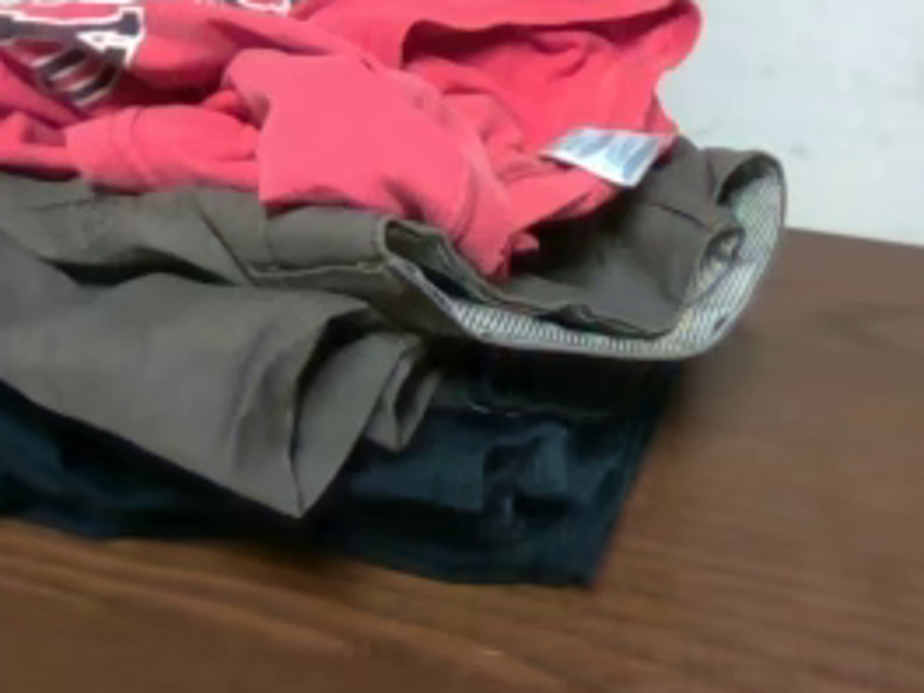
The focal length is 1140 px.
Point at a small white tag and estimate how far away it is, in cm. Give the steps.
Pixel: (610, 152)
Opposite edges: (547, 150), (652, 161)
Span in the image = sqrt((652 - 547)^2 + (161 - 150)^2) = 106 px
Physical span ≈ 3.5 cm
Distance = focal length * physical span / span in the image = 1140 * 3.5 / 106 = 37.6 cm
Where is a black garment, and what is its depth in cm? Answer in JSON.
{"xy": [484, 509], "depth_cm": 33.0}
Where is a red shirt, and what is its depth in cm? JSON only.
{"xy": [330, 78], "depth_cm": 28.3}
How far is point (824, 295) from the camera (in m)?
0.549
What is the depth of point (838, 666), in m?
0.341
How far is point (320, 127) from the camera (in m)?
0.274
